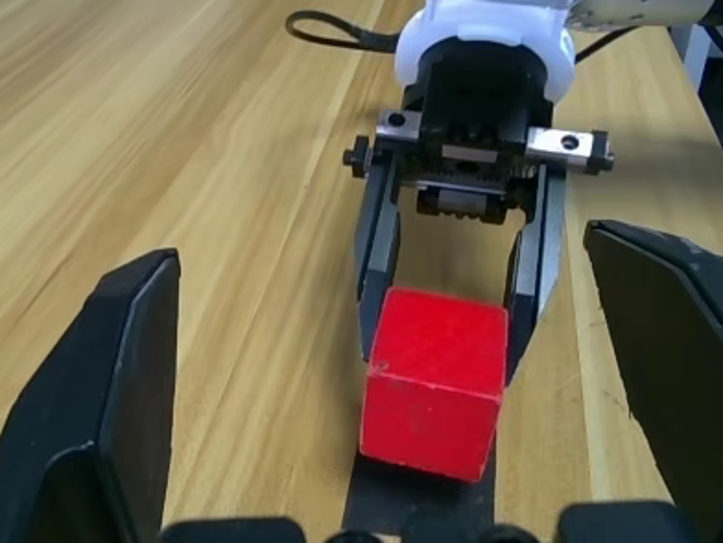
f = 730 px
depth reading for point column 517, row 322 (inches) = 9.8
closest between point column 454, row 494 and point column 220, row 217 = point column 454, row 494
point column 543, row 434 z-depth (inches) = 10.9
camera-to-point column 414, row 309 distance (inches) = 9.6
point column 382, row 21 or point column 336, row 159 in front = point column 336, row 159
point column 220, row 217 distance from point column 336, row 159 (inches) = 3.3
